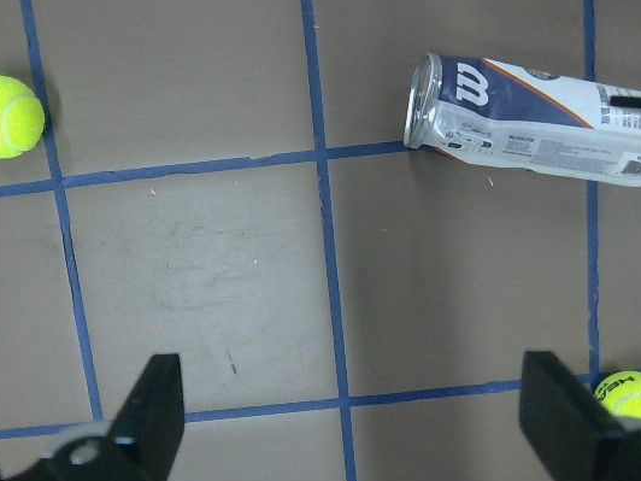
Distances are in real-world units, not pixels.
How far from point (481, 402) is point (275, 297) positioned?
221mm

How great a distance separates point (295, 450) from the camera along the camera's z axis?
1.810ft

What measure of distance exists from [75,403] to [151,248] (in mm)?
171

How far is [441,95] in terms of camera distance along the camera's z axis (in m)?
0.42

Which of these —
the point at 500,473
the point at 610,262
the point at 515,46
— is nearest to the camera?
the point at 515,46

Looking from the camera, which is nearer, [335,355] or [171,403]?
[171,403]

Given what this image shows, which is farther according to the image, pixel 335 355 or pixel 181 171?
pixel 335 355

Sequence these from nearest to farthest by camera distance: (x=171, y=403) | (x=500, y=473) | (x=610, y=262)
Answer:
1. (x=171, y=403)
2. (x=610, y=262)
3. (x=500, y=473)

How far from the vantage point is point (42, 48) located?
0.48 metres

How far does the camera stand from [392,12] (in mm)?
477

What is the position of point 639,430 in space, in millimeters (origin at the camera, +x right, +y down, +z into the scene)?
(61, 37, 110)

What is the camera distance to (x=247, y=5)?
0.47 metres

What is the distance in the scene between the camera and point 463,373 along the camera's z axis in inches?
21.22

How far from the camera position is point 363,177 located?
19.81 inches

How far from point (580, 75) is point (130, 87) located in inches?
15.39

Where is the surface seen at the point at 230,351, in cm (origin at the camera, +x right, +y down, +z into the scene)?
(-8.5, 10.4, 53.2)

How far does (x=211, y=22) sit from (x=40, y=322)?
31.6cm

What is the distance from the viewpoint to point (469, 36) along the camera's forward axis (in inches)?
18.99

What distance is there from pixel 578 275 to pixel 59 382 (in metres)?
0.50

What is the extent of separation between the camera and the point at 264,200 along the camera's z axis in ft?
1.66

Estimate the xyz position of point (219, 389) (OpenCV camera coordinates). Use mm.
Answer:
(-96, 142, 539)

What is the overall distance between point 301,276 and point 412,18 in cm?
24.6

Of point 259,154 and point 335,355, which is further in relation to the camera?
point 335,355
